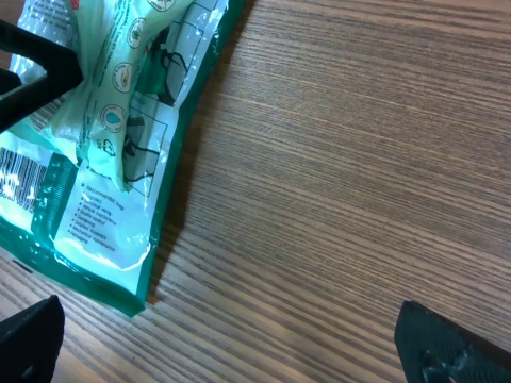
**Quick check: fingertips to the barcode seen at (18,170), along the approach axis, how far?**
12.4 centimeters.

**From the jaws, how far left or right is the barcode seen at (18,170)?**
Left 13.1 centimeters.

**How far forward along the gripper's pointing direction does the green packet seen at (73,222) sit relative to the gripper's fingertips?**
10.3 centimeters.

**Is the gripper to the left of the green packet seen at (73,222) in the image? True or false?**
False.

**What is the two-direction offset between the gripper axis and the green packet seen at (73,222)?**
Left 9.2 centimeters and down 3.0 centimeters.

